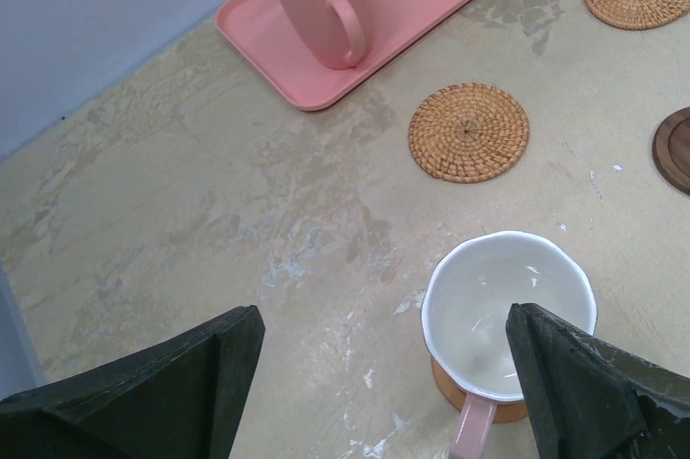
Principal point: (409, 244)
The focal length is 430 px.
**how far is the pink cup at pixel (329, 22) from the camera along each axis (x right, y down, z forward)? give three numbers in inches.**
(-2.7, -7.7, 14.8)

